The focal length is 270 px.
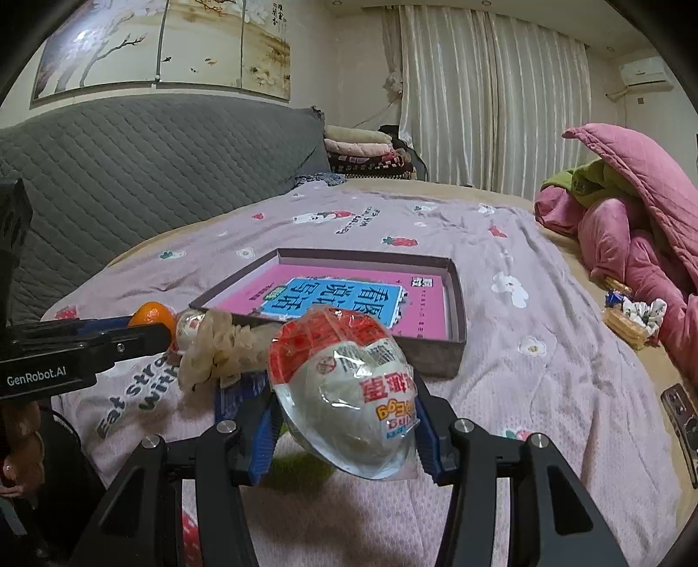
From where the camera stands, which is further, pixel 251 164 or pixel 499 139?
pixel 499 139

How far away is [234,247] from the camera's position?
0.52 m

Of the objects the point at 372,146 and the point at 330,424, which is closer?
the point at 330,424

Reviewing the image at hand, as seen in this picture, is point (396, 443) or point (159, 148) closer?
point (396, 443)

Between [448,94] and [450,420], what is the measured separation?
2.97 metres

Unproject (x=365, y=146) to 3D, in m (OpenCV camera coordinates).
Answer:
(0.139, -1.177, 1.730)

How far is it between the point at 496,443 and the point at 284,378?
7.3 centimetres

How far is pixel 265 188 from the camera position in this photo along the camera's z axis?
3.927 ft

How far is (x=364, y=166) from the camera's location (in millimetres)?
1829

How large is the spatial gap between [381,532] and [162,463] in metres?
0.12

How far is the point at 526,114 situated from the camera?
1685 millimetres

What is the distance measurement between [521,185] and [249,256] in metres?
2.79

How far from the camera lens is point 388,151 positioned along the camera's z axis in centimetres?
175.1

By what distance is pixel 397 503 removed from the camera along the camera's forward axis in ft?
0.42

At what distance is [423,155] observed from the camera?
91.59 inches

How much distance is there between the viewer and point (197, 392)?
8.29 inches

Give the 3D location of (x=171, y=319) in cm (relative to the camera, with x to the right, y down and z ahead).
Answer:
(-11.8, 0.9, 15.2)

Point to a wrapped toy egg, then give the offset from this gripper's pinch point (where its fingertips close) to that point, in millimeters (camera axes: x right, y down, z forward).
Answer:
(344, 392), offset (-2, -11, -53)
